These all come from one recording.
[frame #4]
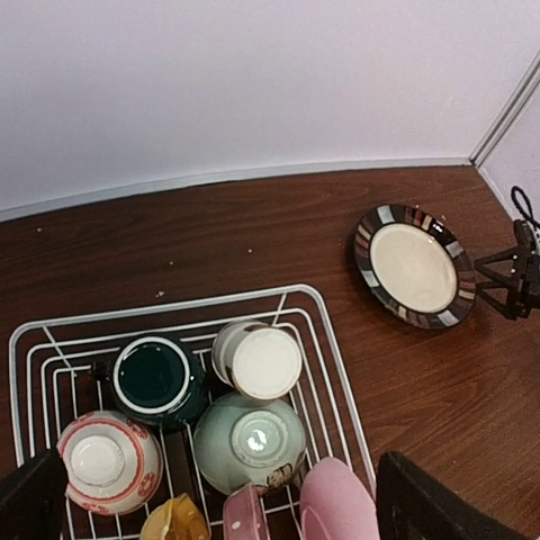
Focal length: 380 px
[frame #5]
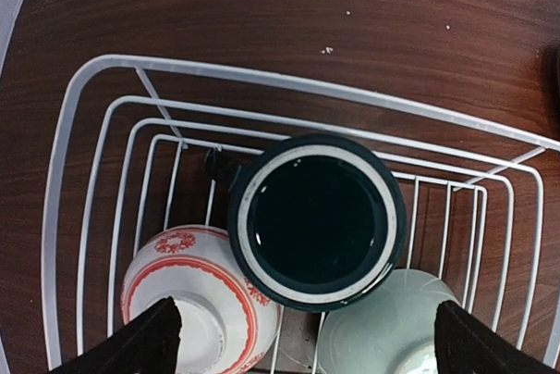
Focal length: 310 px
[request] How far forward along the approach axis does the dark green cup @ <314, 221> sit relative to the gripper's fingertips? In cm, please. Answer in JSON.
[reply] {"value_cm": 4.8}
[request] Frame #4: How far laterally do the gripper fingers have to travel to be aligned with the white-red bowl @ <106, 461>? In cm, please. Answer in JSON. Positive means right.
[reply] {"right_cm": -10.0}
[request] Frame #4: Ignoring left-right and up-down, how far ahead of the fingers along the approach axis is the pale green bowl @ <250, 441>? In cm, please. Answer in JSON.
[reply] {"value_cm": 17.0}
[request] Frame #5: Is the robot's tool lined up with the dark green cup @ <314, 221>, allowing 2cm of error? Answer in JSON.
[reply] {"value": true}
